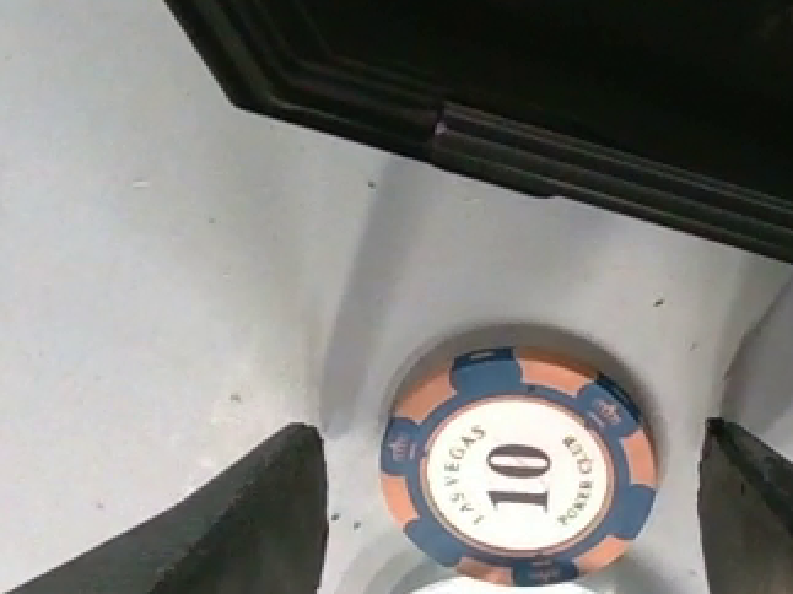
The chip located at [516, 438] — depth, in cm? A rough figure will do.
15 centimetres
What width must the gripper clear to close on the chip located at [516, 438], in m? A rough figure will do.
0.04 metres
